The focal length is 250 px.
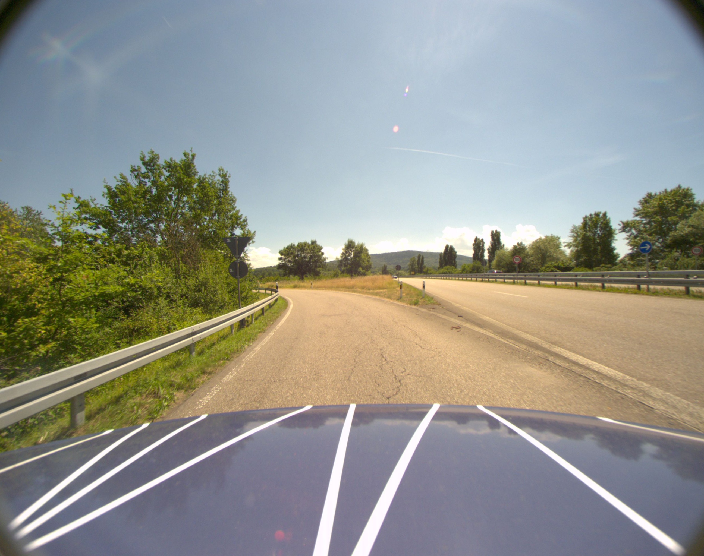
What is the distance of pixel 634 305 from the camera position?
29.6 feet

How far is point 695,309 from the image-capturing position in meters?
7.72

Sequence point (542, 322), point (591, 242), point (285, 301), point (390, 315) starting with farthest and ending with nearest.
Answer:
1. point (591, 242)
2. point (285, 301)
3. point (390, 315)
4. point (542, 322)

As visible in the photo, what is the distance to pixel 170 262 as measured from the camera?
11.5 m

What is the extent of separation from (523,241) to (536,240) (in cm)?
325

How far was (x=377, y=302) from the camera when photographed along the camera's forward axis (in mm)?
14404

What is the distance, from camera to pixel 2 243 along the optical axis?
188 inches

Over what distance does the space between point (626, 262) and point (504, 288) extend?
112 feet

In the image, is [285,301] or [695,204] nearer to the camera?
[285,301]

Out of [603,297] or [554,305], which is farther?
[603,297]

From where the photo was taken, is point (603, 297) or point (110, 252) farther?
point (603, 297)

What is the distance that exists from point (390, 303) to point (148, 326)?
10223 mm

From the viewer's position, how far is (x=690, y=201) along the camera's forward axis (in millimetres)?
29467

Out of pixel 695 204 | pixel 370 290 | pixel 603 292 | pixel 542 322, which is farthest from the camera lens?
pixel 695 204

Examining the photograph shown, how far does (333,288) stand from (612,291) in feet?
79.9

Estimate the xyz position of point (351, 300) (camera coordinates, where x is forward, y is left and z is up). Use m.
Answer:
(16.32, 0.10, -1.31)

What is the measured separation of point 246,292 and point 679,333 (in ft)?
52.0

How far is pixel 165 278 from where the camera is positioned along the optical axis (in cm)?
890

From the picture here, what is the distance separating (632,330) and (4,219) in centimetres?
1379

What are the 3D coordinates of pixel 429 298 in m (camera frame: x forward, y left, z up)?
(14.51, -4.48, -1.02)

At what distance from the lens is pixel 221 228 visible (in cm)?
1869

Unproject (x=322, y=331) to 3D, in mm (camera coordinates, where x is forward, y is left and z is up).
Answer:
(7560, 934, -1562)

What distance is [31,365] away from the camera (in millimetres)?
3714
